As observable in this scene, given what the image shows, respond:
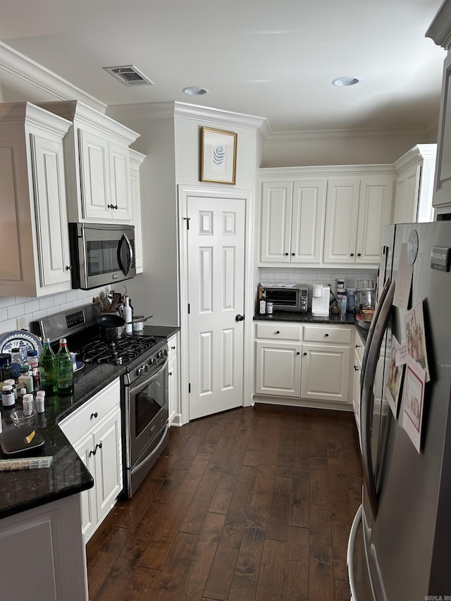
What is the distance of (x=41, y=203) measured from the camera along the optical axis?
2262 mm

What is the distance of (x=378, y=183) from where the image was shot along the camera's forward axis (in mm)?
3959

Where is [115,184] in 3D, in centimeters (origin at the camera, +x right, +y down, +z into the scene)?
(-78, -82, 294)

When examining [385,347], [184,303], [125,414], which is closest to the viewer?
[385,347]

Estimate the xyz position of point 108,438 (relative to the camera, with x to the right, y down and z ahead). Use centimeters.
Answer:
(-69, 82, 245)

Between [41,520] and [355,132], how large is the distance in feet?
13.7

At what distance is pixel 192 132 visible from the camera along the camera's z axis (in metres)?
3.48

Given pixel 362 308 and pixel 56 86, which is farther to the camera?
pixel 362 308

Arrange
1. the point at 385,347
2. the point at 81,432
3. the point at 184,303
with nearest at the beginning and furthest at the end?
the point at 385,347, the point at 81,432, the point at 184,303

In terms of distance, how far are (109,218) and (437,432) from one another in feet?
8.31

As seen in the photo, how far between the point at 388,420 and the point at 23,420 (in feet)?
5.08

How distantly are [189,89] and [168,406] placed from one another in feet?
8.17

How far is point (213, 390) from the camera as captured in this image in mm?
3963

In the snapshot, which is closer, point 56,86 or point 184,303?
point 56,86

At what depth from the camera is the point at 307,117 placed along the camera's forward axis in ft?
12.2

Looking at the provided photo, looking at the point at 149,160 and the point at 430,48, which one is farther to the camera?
the point at 149,160

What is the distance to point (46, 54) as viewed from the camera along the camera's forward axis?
2.39 m

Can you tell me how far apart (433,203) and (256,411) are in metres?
3.06

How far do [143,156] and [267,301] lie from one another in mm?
1887

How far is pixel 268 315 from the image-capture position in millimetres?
4207

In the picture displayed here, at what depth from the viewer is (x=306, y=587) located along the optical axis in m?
2.07

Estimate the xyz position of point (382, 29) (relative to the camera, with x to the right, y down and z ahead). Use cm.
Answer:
(78, -136, 207)

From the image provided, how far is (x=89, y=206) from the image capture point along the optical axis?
262cm
